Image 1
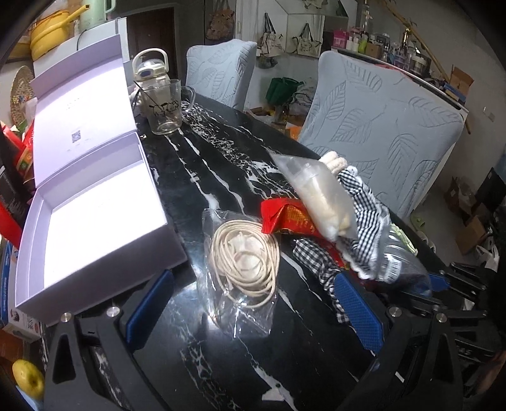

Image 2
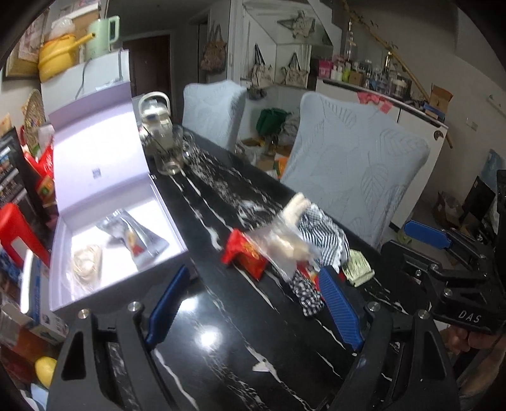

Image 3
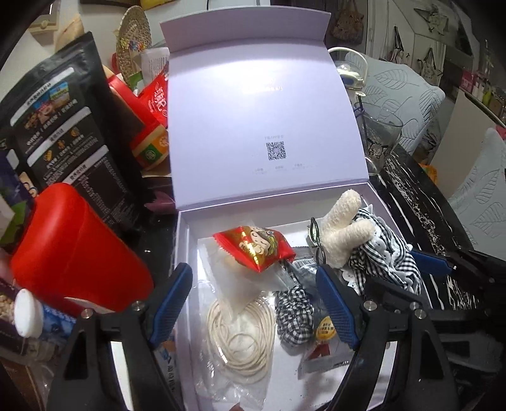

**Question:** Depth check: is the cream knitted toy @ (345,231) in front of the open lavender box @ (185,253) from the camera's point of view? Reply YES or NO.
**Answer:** YES

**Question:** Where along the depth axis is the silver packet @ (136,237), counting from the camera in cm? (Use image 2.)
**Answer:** About 25 cm

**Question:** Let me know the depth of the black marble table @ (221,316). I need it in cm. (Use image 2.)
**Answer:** About 21 cm

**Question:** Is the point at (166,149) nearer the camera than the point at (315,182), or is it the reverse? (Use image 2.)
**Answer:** The point at (166,149)

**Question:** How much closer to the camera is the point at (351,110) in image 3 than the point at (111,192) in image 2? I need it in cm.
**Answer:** 11 cm

